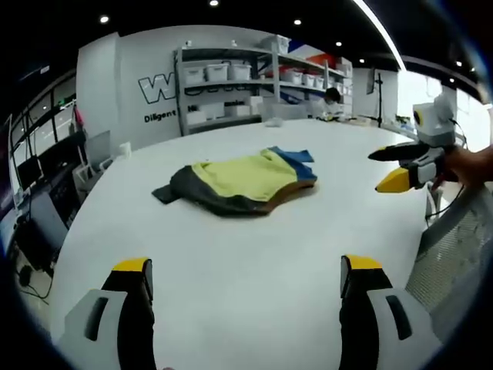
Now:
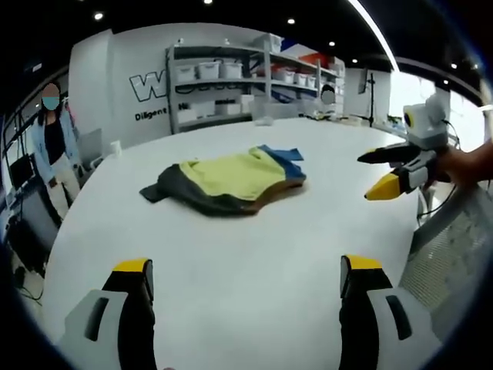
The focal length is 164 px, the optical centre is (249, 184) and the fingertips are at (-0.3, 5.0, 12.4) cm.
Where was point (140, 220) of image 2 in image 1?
[151, 221]
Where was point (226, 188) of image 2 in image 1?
[238, 189]
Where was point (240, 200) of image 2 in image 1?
[252, 201]
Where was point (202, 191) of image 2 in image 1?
[215, 192]
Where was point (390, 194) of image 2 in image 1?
[400, 187]
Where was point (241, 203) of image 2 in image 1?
[254, 204]
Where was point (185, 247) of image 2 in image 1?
[197, 247]
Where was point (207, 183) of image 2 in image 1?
[220, 184]
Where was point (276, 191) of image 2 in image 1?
[288, 192]
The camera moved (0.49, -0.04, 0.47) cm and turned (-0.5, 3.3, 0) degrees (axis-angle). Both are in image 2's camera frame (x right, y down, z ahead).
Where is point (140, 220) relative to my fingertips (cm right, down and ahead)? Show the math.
Match in image 1: (151, 221)
Lens distortion: too large to triangulate
Estimated depth ≈ 25.3 cm
Right of the camera ≈ -20.5 cm
Down from the camera ≈ 6.6 cm
Offset = (right, down, depth) - fingertips = (-20.5, 6.6, 25.3) - (-0.3, 5.0, 12.4) = (-20.2, 1.6, 12.9) cm
Would the fingertips close on that exact spot? no
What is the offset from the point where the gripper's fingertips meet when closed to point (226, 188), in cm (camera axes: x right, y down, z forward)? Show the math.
Match in image 1: (238, 189)
Lens distortion: small
Corrected for the turn = (238, 189) rotated by (0.5, -3.3, 0) degrees = (228, 188)
Parallax in x = 228 - 226 = 2 px, too small to triangulate
Estimated depth ≈ 33.2 cm
Right of the camera ≈ -4.9 cm
Down from the camera ≈ 0.8 cm
Offset = (right, down, depth) - fingertips = (-4.9, 0.8, 33.2) - (-0.3, 5.0, 12.4) = (-4.6, -4.2, 20.8) cm
Would the fingertips close on that exact spot? no
